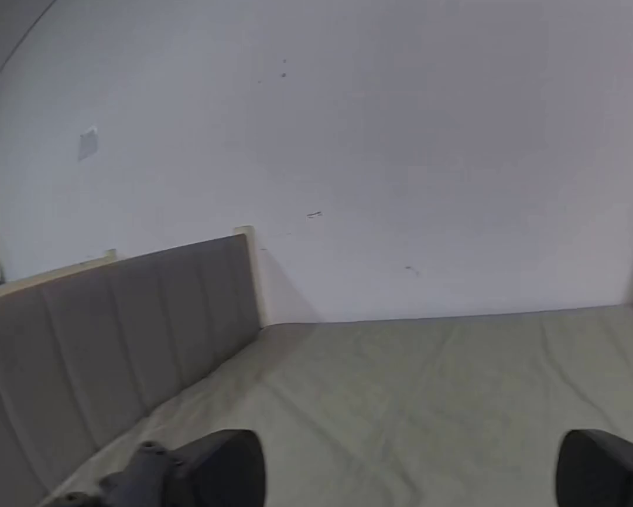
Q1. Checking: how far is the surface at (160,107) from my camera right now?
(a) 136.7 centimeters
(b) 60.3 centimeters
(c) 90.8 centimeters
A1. (a)

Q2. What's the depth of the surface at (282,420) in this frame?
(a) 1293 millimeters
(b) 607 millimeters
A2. (b)

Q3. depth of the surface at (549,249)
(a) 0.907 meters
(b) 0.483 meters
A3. (a)

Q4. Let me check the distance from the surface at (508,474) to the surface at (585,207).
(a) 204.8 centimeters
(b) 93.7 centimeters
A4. (b)

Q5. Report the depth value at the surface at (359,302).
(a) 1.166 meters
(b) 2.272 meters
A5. (a)

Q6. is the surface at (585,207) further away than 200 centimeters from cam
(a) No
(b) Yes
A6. (a)

